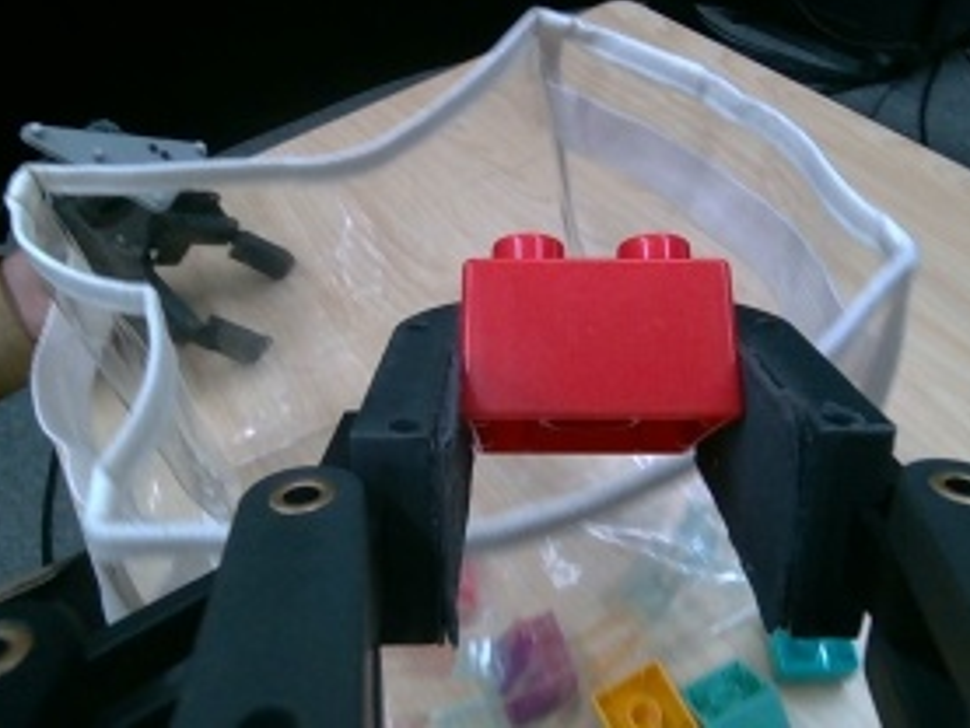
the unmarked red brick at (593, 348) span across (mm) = 24
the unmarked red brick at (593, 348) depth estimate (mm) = 91
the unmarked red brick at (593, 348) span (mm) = 33
